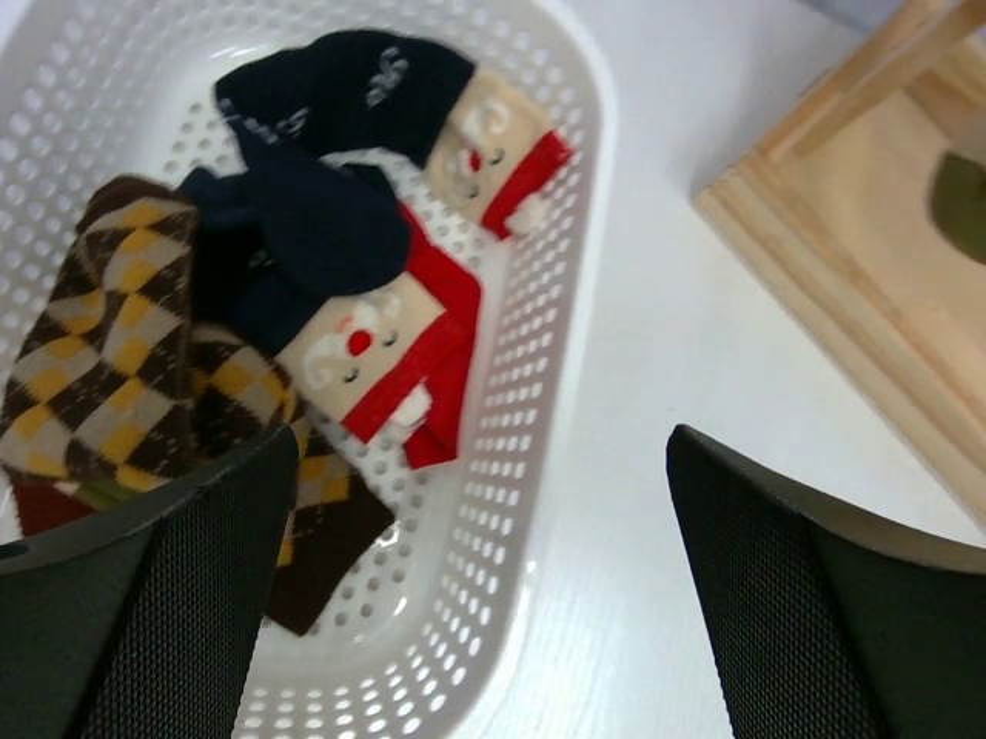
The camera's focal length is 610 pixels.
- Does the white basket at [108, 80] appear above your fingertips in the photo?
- Yes.
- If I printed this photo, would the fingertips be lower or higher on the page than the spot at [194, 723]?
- The fingertips are higher in the photo.
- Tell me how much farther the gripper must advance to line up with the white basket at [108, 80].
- The approach-axis offset between the TCP and the white basket at [108, 80] is 188 mm.
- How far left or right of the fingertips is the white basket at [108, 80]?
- Relative to the jaws, the side-to-side position of the white basket at [108, 80] is 166 mm to the left.
